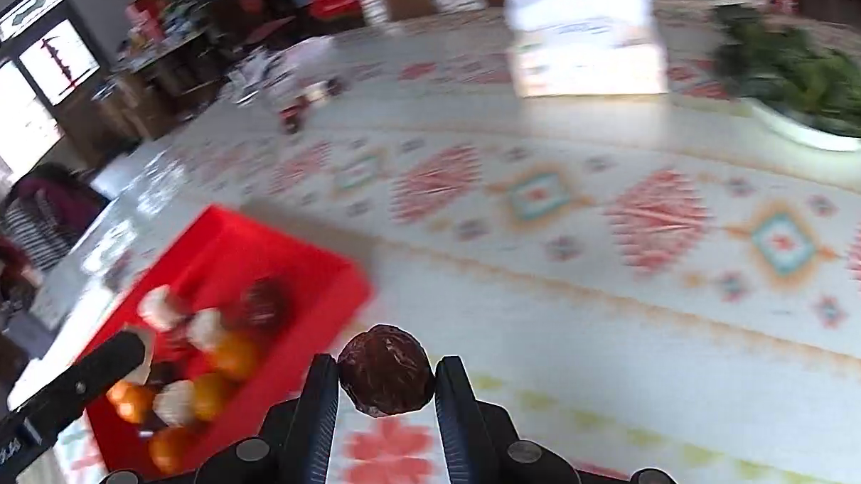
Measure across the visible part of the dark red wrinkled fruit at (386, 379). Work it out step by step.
Real size ≈ 2.7 cm
Edge pixels: (376, 325), (394, 415)
Size in pixels = √((394 - 376)² + (415 - 325)²) = 92 px
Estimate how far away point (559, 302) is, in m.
0.239
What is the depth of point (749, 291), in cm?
18.2
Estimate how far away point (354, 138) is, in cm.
47.3
